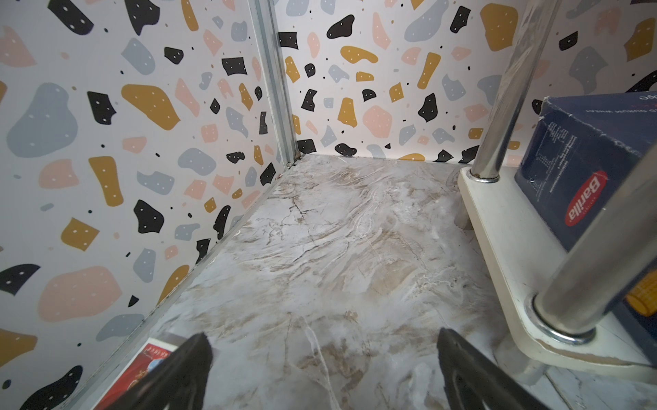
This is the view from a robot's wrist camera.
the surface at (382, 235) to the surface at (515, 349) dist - 6in
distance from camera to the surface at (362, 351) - 7in
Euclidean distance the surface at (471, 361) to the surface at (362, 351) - 5in
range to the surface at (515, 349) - 6in
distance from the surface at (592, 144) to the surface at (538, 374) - 6in
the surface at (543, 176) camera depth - 8in
